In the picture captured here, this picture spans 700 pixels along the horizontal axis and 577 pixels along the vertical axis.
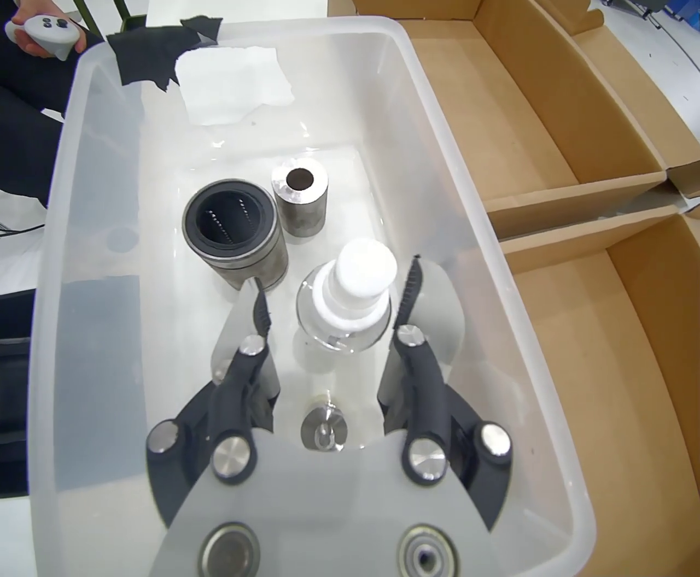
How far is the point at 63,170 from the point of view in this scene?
114mm

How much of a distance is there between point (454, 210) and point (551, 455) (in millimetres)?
114

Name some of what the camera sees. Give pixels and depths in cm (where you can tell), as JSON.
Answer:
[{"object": "dark bearing", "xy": [233, 229], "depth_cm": 17.0}, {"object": "small metal sleeve", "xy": [302, 197], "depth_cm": 17.1}, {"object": "clear bin", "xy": [83, 245]}]

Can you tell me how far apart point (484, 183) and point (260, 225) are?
21.7 centimetres

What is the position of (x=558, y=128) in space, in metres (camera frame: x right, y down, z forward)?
(0.232, -0.160, 0.262)

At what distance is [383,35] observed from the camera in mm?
163

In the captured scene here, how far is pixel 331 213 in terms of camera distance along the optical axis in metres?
0.23

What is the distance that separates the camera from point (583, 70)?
226mm

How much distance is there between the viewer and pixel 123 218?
0.531 feet

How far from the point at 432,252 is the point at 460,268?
0.03 metres

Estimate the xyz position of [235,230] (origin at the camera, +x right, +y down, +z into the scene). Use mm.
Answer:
(-70, -30, 171)

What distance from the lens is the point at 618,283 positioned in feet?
0.74

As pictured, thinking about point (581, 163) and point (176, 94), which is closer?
point (176, 94)

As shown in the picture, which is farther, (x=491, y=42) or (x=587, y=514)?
(x=491, y=42)

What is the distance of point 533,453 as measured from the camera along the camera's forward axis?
10.3 centimetres

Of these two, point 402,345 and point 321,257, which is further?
point 321,257

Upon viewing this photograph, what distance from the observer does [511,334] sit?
0.354 ft

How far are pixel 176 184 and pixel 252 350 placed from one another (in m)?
0.21
